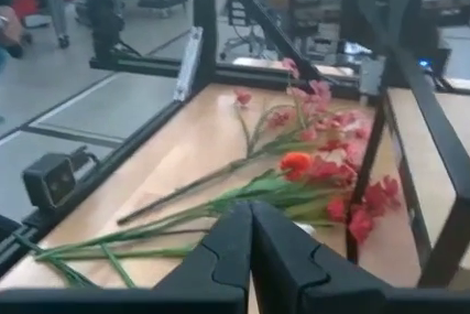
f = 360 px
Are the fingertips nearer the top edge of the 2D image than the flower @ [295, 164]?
no

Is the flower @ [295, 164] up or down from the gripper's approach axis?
down

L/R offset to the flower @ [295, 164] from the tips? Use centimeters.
8.1 cm to the right

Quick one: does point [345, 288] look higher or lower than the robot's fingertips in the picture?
lower

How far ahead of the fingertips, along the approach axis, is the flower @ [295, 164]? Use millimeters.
295 mm

